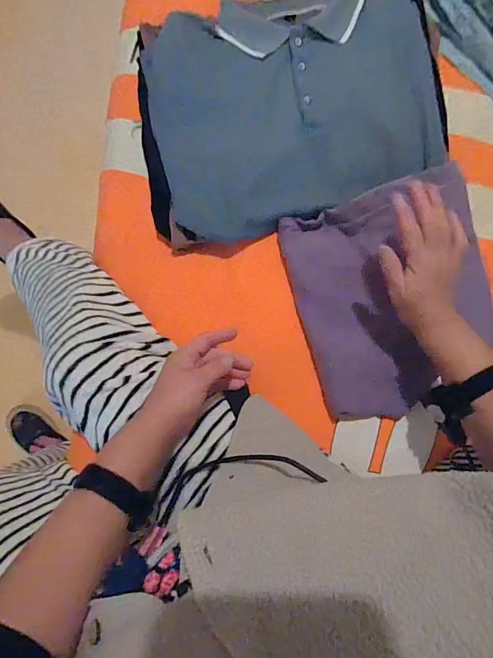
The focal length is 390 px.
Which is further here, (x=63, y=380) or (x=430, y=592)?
(x=63, y=380)

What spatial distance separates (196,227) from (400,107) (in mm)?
318

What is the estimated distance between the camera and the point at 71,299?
51.2 cm

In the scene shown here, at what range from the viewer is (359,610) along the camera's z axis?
17.9cm

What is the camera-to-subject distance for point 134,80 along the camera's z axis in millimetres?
602

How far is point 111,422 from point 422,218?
16.15 inches

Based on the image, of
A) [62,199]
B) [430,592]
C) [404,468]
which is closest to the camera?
[430,592]

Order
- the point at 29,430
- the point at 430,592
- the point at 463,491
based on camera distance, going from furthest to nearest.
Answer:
1. the point at 29,430
2. the point at 463,491
3. the point at 430,592

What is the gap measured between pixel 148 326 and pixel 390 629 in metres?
0.442

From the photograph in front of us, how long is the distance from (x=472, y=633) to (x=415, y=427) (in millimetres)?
376

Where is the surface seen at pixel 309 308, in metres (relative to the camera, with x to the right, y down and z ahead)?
(0.085, -0.027, 0.513)

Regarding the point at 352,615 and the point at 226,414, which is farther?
the point at 226,414

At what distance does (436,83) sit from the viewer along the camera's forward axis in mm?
538

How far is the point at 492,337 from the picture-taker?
502 millimetres

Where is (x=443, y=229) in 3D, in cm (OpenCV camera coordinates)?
(22.4, -11.1, 42.9)

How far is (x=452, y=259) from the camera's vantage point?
1.421ft

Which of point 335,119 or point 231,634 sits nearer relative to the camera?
point 231,634

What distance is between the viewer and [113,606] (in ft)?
0.865

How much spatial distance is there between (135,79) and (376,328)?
19.68 inches

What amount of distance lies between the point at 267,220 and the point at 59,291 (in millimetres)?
289

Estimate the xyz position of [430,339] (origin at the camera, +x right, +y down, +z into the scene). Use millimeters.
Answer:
(203, 12, 413)

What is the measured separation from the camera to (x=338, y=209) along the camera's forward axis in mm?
522

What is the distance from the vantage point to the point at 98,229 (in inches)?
24.84
